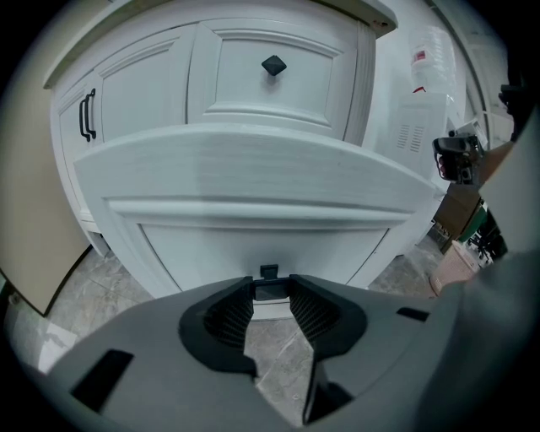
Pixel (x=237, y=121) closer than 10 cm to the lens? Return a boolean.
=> False
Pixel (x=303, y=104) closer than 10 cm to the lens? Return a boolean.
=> False
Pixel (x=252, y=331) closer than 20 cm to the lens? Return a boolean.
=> False
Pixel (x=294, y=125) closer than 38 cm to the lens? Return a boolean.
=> True
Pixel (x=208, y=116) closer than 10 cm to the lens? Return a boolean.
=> False
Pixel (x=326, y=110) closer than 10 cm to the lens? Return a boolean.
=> False
